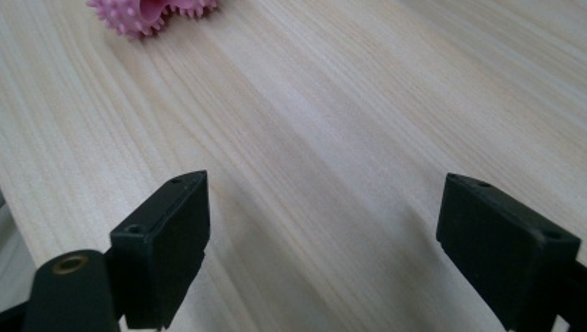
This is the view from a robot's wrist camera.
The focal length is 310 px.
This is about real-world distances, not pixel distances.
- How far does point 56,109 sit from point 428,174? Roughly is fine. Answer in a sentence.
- I get 16 centimetres.
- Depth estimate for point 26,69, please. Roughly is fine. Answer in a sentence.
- The depth is 15 centimetres.
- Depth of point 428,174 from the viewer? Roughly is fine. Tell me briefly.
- Looks like 12 centimetres.
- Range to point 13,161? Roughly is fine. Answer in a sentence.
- Point 13,161 sits about 13 centimetres away.
